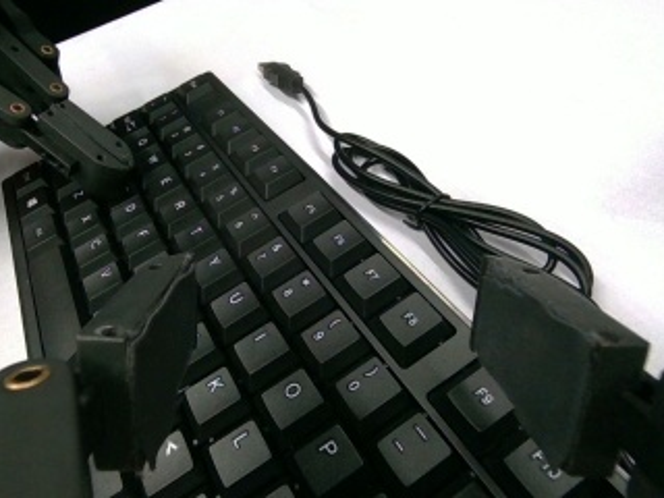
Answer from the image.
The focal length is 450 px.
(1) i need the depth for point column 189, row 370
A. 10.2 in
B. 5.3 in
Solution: B.
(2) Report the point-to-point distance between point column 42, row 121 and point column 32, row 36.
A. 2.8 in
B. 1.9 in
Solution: B.
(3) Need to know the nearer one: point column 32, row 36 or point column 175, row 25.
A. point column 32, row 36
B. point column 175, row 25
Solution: A.
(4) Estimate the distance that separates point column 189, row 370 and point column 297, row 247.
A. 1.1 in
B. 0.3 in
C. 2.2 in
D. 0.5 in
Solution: C.
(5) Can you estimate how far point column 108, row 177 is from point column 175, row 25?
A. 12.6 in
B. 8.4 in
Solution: B.
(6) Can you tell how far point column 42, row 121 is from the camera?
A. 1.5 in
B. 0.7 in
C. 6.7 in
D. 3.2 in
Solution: C.
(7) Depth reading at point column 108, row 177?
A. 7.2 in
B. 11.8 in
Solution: A.
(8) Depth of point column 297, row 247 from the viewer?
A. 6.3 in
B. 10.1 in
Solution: A.
